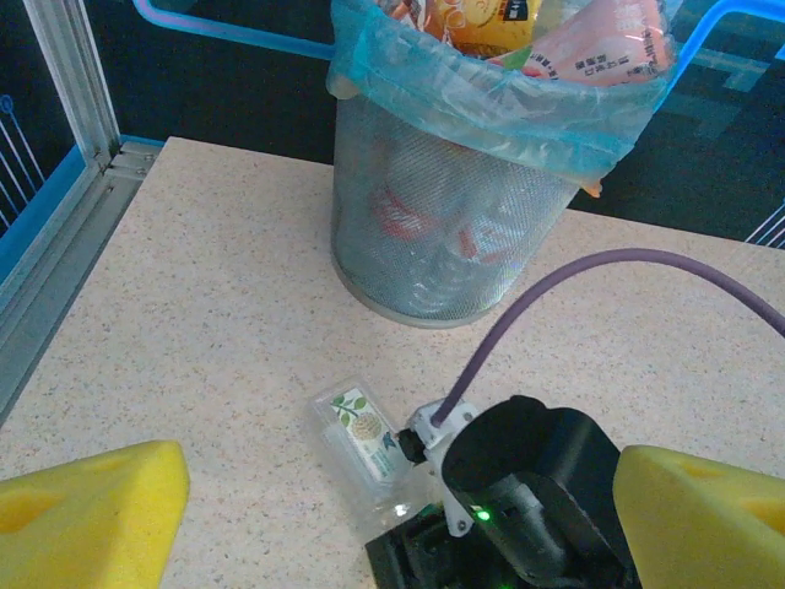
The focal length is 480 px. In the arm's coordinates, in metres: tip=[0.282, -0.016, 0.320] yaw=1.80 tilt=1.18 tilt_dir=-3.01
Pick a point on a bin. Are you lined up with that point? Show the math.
Bin: pixel (442, 233)
Spot straight below the gripper: below the image
Error right in the image ≈ 0.073 m
Error up in the image ≈ 0.259 m
Image right, in the arm's axes = (cos(yaw), sin(yaw)) = (cos(1.80), sin(1.80)) = (-0.227, 0.974)
Image up, in the arm's axes = (-sin(yaw), cos(yaw)) = (-0.974, -0.227)
Move = error right × image right + error up × image up = 0.073 × (-0.227, 0.974) + 0.259 × (-0.974, -0.227) = (-0.269, 0.012) m
Target = tip + move = (0.282, -0.016) + (-0.269, 0.012) = (0.013, -0.004) m
Length of the move = √((-0.269)² + 0.012²) = 0.269 m
Lined up (within 0.02 m)? 0.269 ≥ 0.02, so no
